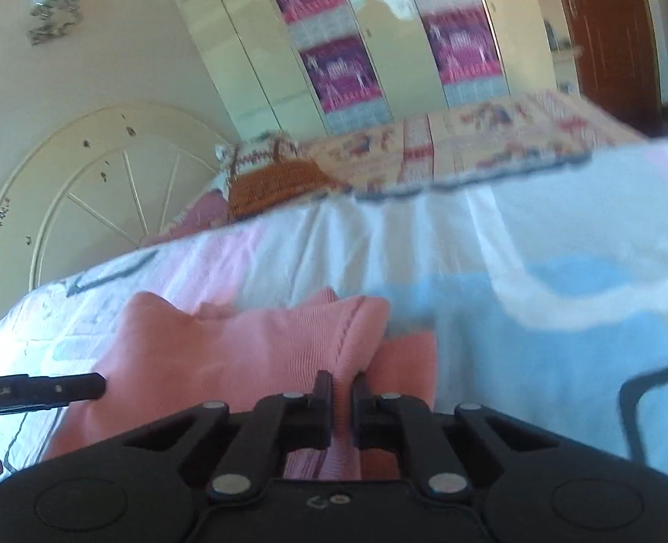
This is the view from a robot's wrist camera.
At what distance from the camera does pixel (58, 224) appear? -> 104 centimeters
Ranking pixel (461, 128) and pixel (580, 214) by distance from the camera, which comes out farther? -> Pixel (461, 128)
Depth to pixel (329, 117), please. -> 219 centimeters
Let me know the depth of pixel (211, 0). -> 176 centimeters
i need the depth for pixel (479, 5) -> 158 centimeters
